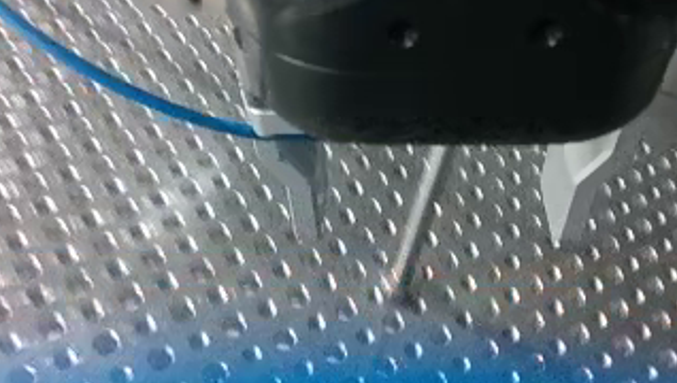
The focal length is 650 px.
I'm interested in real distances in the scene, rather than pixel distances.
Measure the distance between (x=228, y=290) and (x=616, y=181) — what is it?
0.222m

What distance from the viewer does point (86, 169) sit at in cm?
29.7

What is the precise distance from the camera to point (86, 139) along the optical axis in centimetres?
31.0

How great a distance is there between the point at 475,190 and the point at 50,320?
0.651ft

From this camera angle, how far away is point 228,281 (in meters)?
0.265

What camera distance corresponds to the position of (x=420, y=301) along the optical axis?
0.271m

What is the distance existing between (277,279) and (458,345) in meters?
0.079

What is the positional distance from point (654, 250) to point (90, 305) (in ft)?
0.851

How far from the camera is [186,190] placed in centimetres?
29.8

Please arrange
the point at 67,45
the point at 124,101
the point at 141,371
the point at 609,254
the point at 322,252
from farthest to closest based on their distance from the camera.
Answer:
1. the point at 67,45
2. the point at 124,101
3. the point at 609,254
4. the point at 322,252
5. the point at 141,371

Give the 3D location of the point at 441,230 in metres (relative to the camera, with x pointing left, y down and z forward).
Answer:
(-0.049, 0.019, 0.302)

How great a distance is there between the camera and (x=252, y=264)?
27.2 centimetres

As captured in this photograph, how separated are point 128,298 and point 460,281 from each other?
13.6 centimetres

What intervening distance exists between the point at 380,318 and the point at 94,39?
22.5cm

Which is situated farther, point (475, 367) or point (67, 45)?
point (67, 45)

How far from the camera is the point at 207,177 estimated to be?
0.304 m

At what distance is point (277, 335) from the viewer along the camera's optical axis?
25.1 cm

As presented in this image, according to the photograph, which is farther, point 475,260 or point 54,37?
point 54,37

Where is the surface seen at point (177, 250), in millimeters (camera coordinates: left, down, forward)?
(66, 24, 273)

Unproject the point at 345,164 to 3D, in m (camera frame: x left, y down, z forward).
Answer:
(-0.004, -0.013, 0.324)

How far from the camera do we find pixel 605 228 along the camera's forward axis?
32.1 centimetres

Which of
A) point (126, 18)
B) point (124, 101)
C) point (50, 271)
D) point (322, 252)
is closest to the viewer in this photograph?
point (50, 271)

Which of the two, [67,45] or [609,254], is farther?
[67,45]
